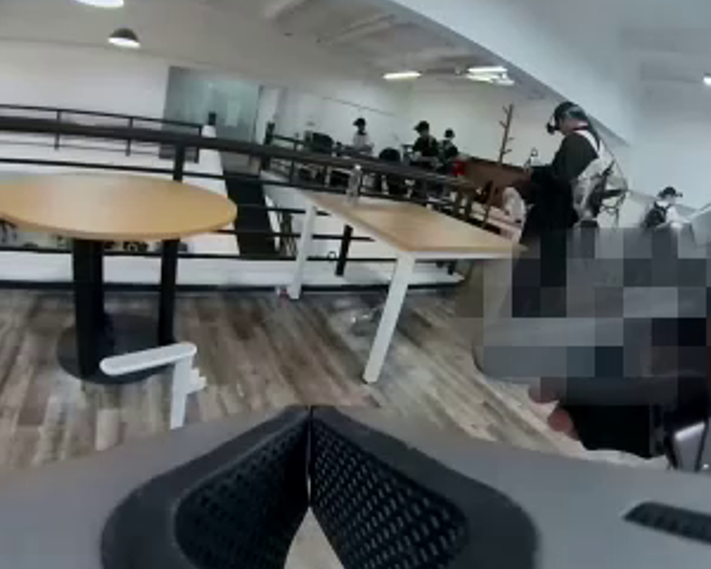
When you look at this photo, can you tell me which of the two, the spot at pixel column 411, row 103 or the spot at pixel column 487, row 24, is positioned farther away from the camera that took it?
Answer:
the spot at pixel column 411, row 103
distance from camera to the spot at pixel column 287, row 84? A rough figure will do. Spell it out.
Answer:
twenty-three feet
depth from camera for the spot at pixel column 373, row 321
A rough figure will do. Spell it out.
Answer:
eight feet
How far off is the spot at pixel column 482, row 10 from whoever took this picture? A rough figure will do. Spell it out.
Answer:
eight feet
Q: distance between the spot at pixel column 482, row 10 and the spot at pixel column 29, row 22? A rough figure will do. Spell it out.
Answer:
twenty-four feet
